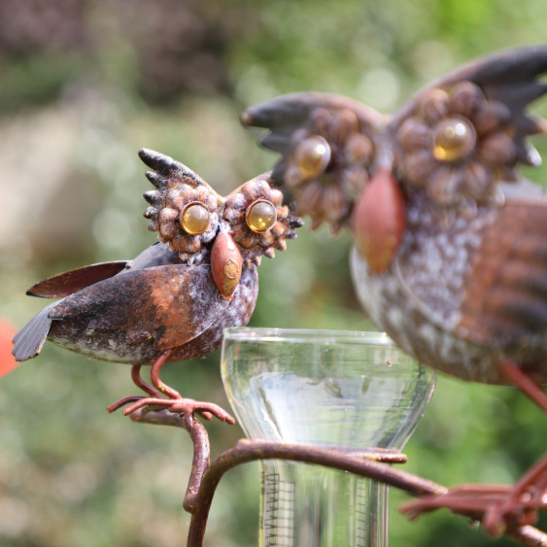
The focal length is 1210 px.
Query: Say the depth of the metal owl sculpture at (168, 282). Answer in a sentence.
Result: In camera coordinates, the metal owl sculpture at (168, 282) has a depth of 28.2 cm.
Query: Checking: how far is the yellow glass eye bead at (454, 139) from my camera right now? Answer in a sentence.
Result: In camera coordinates, the yellow glass eye bead at (454, 139) has a depth of 21.8 cm.
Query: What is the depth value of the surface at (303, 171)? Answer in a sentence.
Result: The camera is separated from the surface at (303, 171) by 23.1 cm.
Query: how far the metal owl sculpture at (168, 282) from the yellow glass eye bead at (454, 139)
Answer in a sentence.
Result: A straight line from the metal owl sculpture at (168, 282) to the yellow glass eye bead at (454, 139) would be 9.0 cm long.
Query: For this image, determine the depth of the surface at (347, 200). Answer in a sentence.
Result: The surface at (347, 200) has a depth from the camera of 23.1 cm.
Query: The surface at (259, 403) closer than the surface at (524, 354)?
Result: no
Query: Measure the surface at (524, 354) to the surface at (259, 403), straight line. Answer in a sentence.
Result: The vector from the surface at (524, 354) to the surface at (259, 403) has a length of 6.4 cm.
